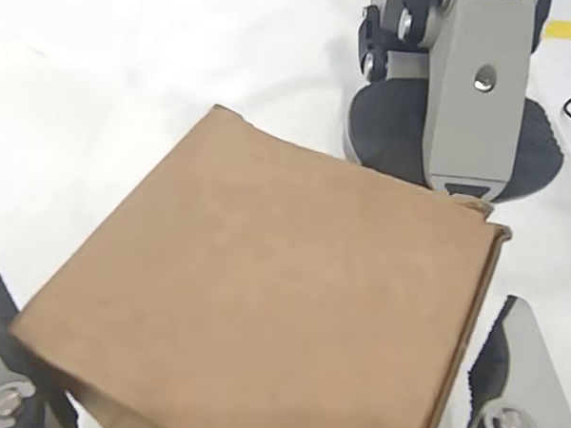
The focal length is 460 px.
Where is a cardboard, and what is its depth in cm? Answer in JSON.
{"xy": [271, 314], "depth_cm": 9.5}
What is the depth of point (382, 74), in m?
0.163
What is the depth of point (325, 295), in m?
0.097
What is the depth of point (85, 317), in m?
0.093
